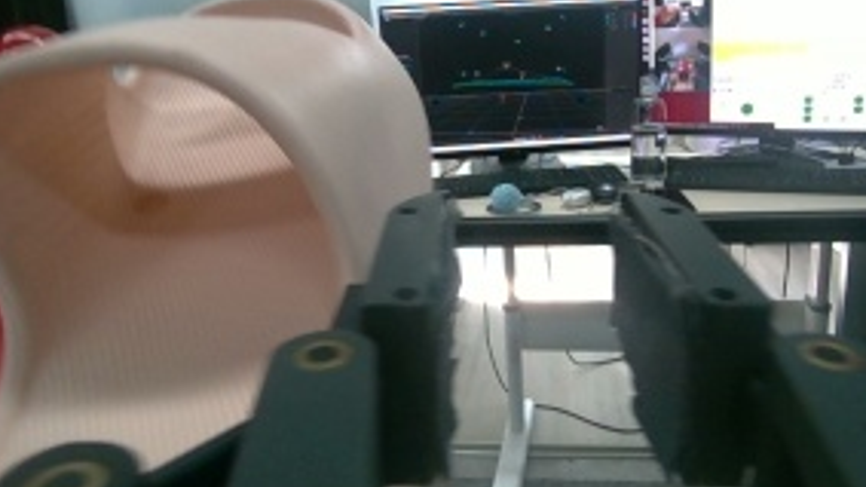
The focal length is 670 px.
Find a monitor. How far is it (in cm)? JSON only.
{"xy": [518, 62], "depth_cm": 160.5}
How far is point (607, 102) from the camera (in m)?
1.649
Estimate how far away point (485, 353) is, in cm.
227.5
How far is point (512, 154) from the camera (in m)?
1.690
